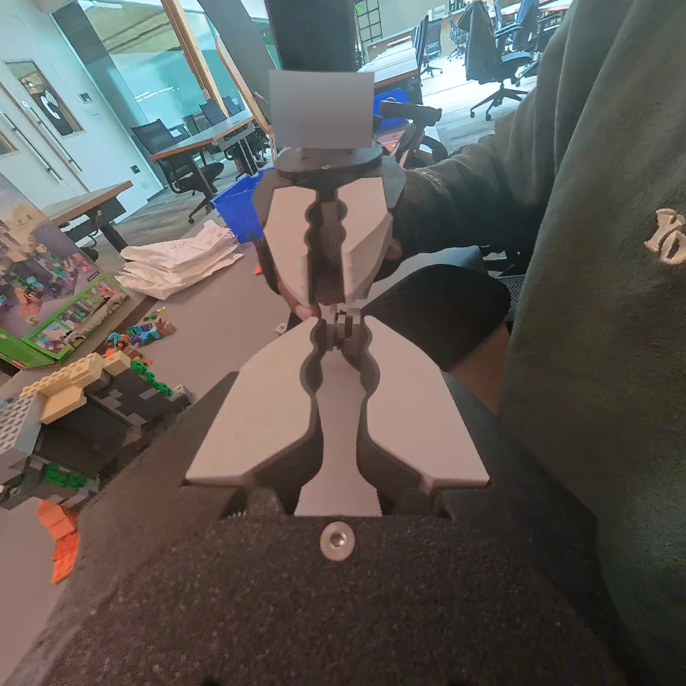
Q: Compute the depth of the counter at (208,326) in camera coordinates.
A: The depth is 17.3 inches.
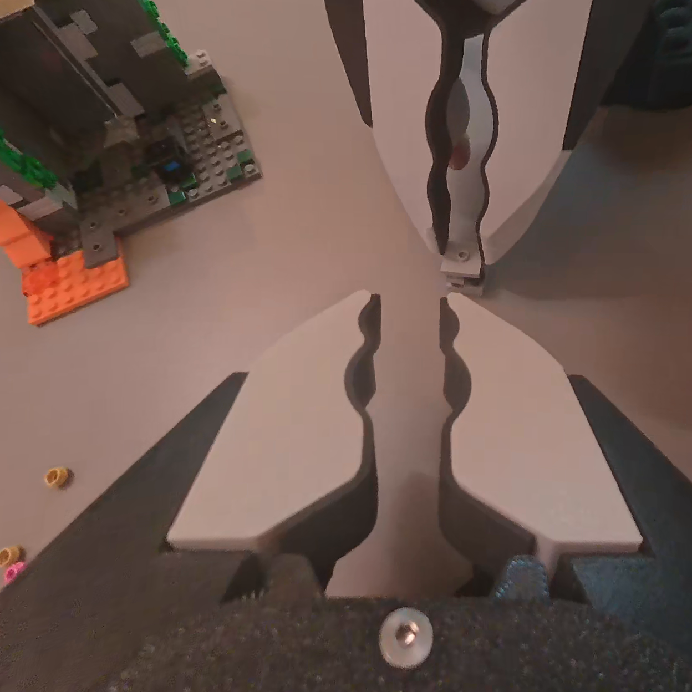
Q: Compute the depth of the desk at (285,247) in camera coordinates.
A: The depth is 8.8 inches.
